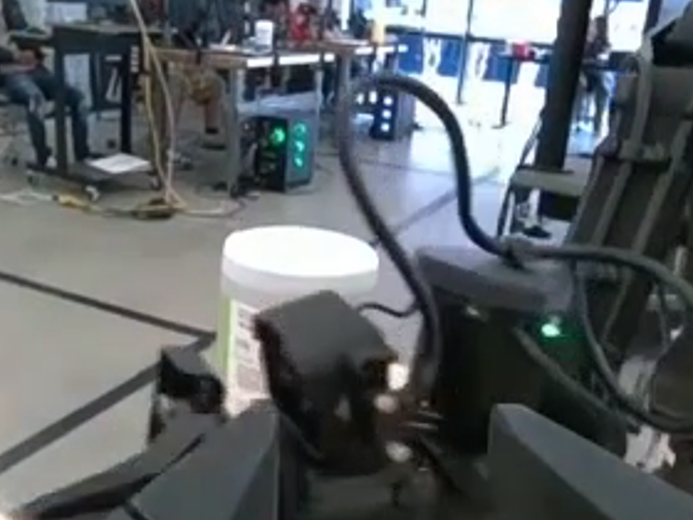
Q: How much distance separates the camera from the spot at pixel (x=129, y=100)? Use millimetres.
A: 4762 millimetres
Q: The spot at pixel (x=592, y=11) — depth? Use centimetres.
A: 122.5 centimetres
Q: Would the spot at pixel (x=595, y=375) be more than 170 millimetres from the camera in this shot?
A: yes
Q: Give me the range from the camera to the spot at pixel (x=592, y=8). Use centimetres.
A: 122.4 centimetres
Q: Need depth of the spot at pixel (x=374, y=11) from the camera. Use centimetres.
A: 544.8 centimetres
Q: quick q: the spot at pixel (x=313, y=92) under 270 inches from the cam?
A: yes
